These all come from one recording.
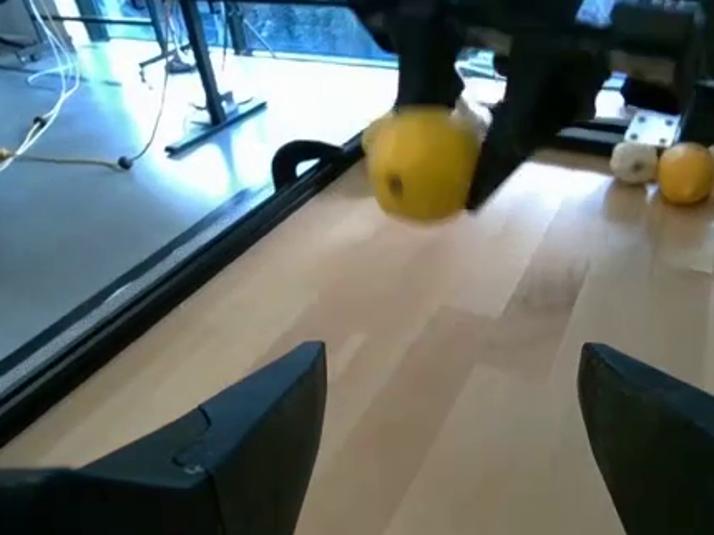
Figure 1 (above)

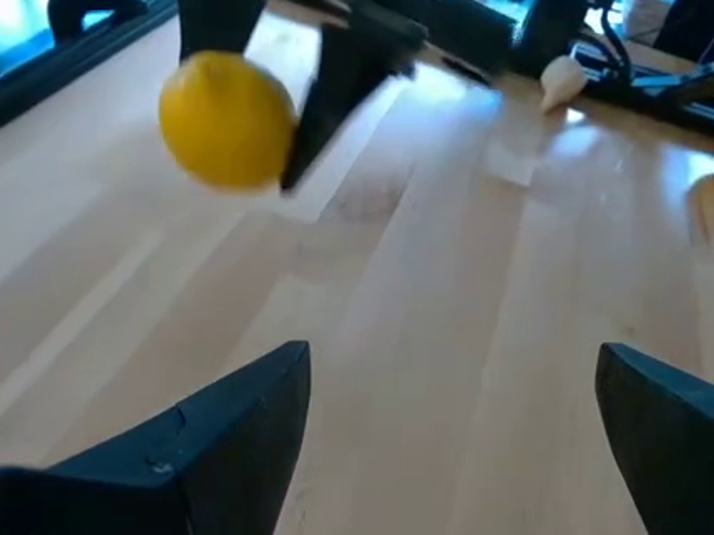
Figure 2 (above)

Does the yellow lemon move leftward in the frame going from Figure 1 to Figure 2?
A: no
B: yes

B

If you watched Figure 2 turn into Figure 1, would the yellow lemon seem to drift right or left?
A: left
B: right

B

